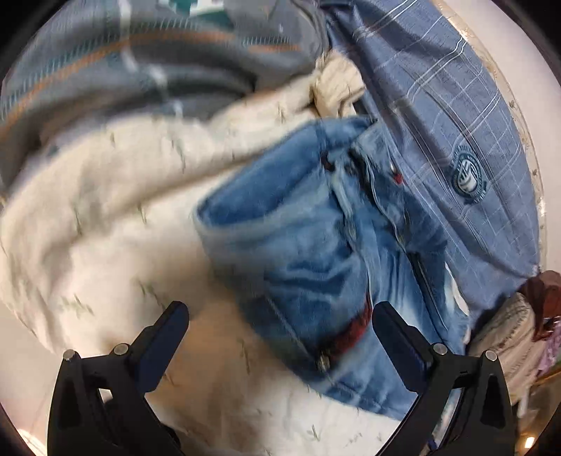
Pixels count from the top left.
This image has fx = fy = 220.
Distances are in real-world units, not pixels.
### Could you work out the distance between point (317, 371) and point (127, 332)?
13.5 centimetres

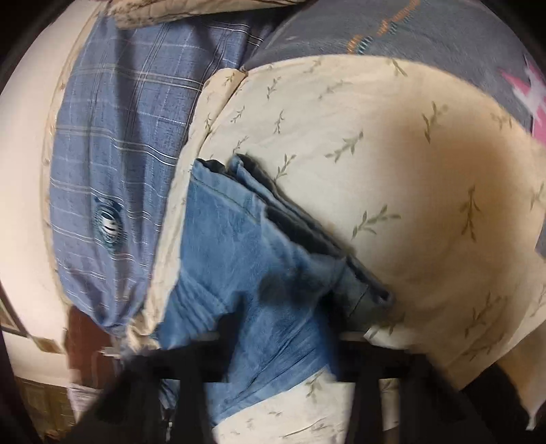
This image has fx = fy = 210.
### Could you work out the distance between point (432, 250) and point (384, 321)?
4.3 centimetres

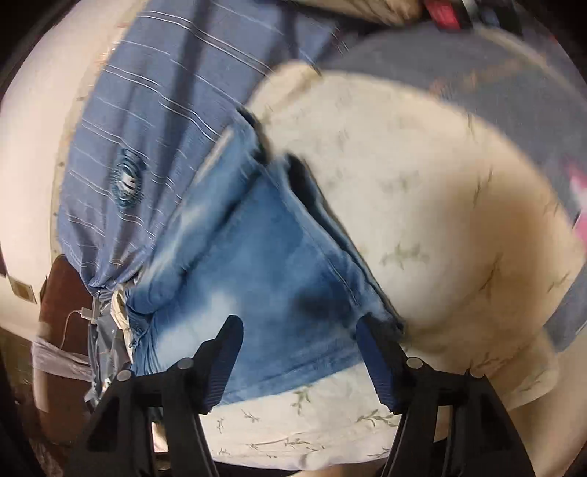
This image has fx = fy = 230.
### Could you work out the distance between point (378, 309) and point (124, 324)?
69.0 centimetres

